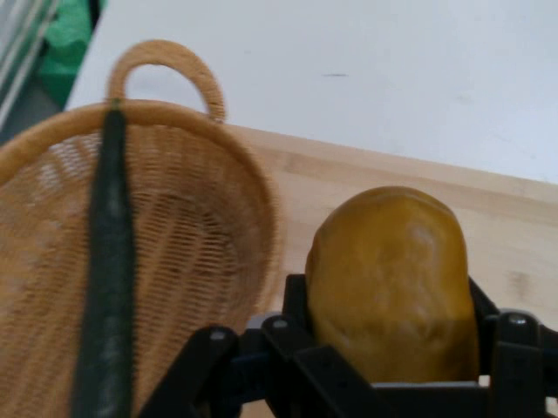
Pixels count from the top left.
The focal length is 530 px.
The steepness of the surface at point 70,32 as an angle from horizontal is 7 deg.
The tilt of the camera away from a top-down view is 33 deg.
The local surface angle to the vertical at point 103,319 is 83 deg.
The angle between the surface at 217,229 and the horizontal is 6 deg.
